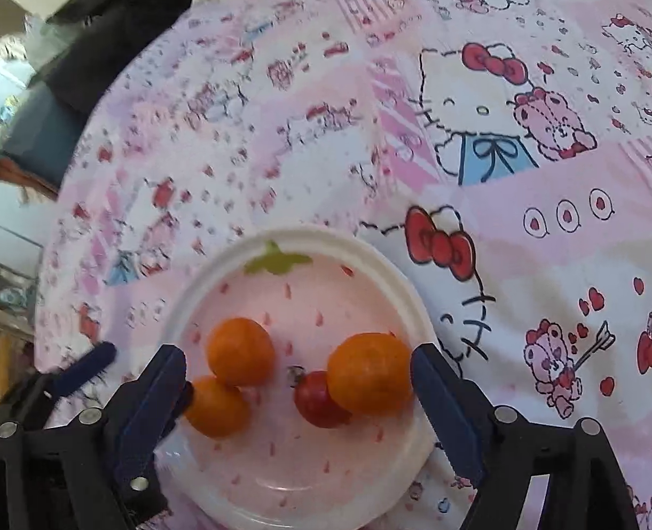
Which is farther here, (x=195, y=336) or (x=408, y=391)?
(x=195, y=336)

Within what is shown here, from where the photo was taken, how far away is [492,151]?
17.2 cm

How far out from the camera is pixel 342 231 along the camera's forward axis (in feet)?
0.632

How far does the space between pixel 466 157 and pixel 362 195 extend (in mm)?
71

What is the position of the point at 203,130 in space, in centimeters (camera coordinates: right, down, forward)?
(-13.1, -14.7, 31.9)

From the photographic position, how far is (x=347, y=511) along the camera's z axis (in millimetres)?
138

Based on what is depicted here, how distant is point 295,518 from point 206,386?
99mm

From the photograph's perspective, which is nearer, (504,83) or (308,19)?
(504,83)

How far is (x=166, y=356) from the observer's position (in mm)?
97

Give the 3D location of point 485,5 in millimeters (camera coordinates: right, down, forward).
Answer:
(157, -240, 209)

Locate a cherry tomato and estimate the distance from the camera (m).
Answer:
(317, 398), 0.163 m

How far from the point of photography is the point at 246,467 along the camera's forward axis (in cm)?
18.6

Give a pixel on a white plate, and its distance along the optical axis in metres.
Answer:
[399,279], 0.168 metres

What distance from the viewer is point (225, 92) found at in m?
0.333

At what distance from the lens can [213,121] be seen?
318 millimetres

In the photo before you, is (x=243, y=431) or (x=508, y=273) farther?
(x=243, y=431)

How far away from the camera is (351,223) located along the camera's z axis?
200 mm

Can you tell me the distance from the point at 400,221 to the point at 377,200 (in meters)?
0.021

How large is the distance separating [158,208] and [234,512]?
28.0cm
